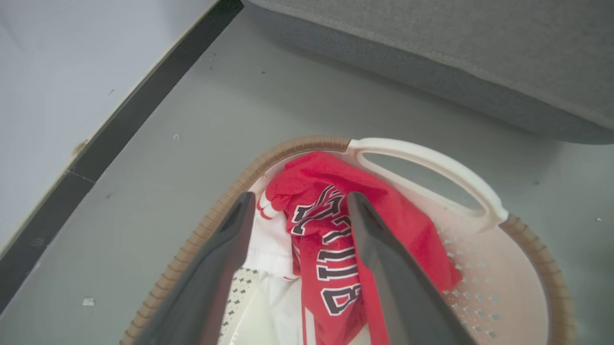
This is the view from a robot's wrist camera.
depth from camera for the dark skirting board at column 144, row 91 From where the picture was taken, the dark skirting board at column 144, row 91 is about 364 mm away.
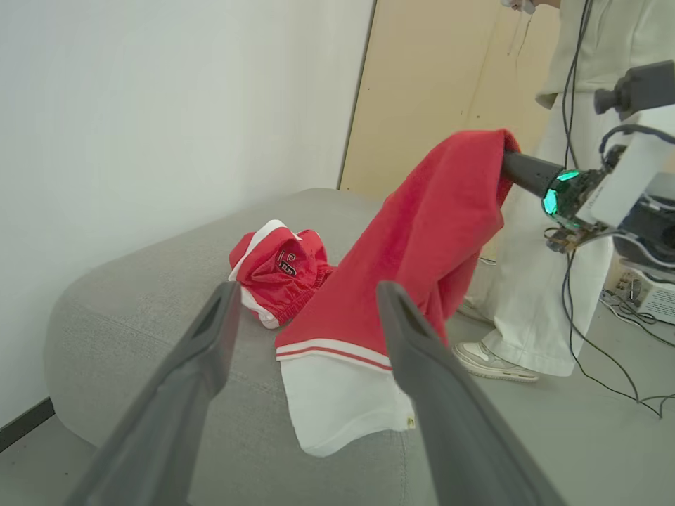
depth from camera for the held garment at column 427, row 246 From where the picture was taken, the held garment at column 427, row 246 is about 269 mm away.
